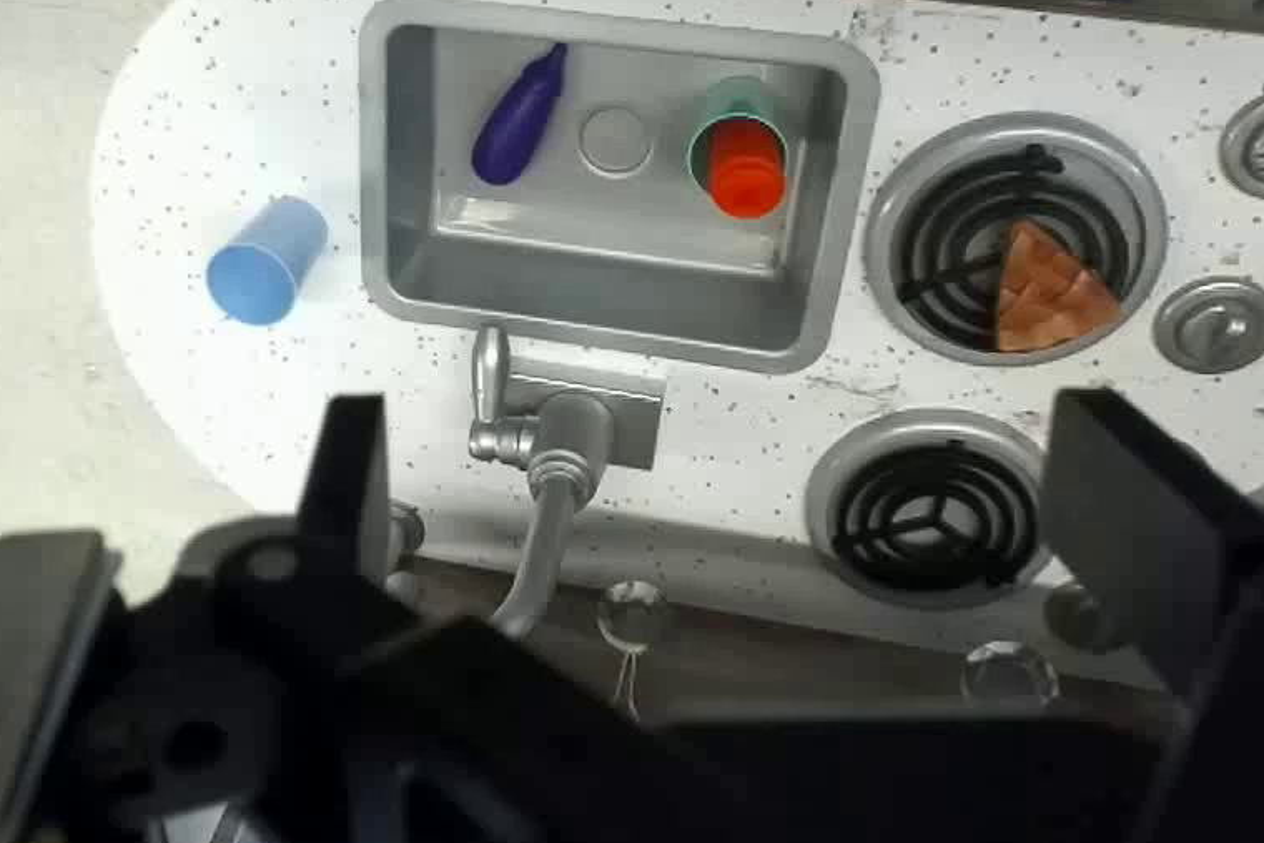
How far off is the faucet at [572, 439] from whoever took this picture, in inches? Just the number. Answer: 26.5
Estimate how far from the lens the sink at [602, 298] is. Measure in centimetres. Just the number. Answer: 68.8
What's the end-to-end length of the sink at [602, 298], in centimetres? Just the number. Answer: 25.4
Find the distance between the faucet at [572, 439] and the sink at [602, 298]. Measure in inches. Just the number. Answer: 3.2
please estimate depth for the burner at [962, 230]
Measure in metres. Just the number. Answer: 0.589
